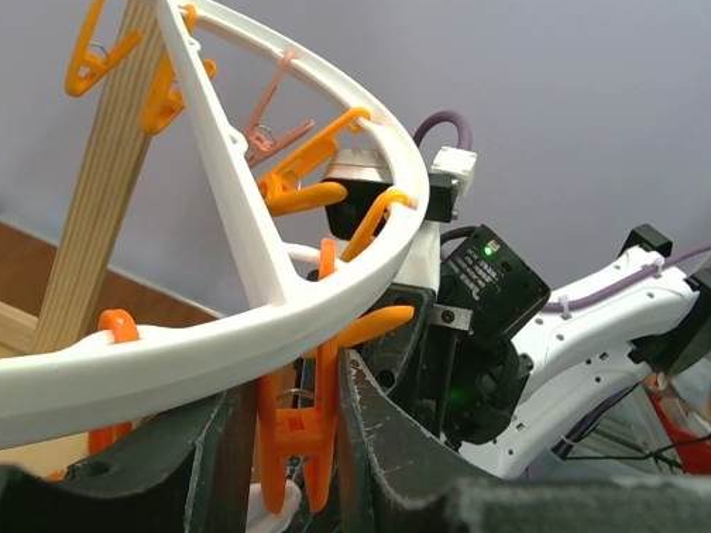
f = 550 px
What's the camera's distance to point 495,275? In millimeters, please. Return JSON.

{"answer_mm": 315}

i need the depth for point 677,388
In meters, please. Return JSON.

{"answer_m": 1.309}

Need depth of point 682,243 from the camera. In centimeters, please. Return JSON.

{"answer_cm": 76.1}

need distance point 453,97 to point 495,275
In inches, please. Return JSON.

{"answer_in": 17.5}

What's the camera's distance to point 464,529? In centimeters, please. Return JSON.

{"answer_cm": 3.2}

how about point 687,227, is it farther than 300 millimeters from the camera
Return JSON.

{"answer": true}

